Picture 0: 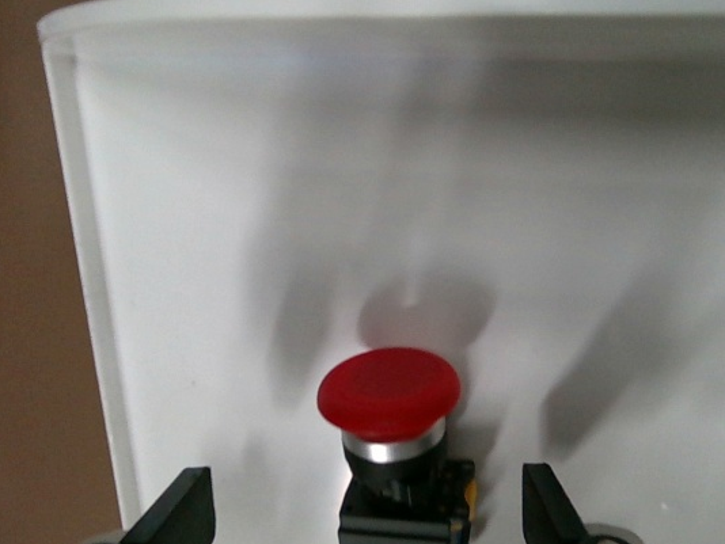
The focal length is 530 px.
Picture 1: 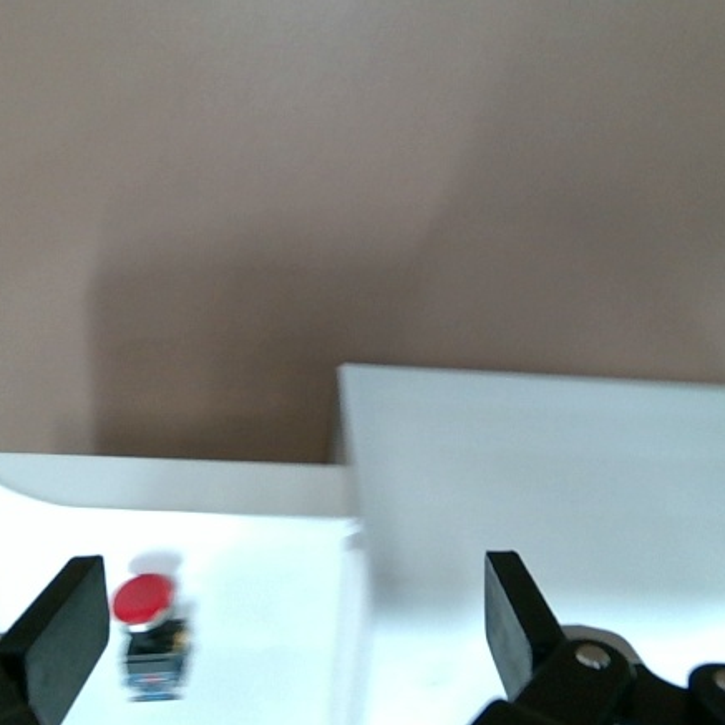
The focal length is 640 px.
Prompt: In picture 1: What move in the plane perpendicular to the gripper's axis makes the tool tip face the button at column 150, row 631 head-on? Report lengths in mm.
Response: left: 105 mm, down: 156 mm

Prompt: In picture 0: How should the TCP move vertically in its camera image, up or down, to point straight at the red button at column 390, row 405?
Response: up

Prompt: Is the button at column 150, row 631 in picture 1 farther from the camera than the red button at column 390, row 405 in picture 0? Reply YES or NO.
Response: YES

